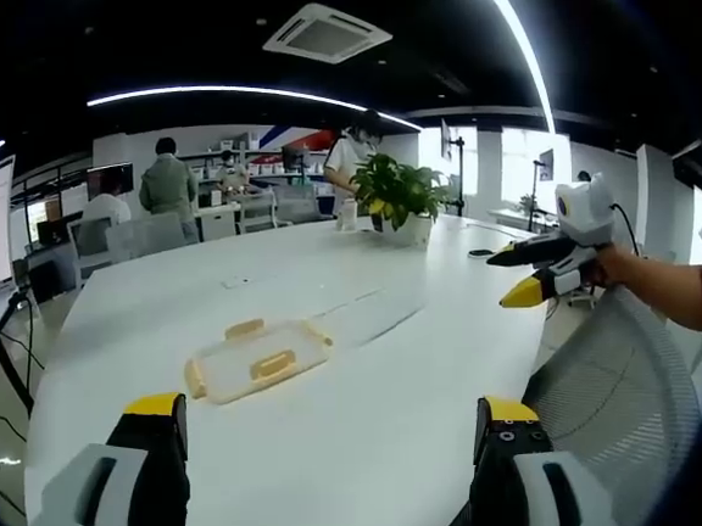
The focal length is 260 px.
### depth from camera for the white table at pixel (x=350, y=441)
Roughly 8.1 in from the viewpoint.

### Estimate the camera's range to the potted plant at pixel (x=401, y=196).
The potted plant at pixel (x=401, y=196) sits about 33.7 in away.

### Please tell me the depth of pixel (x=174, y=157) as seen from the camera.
78.4 in or so.

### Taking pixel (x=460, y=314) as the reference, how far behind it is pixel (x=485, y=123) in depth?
Depth difference is 163.6 in.

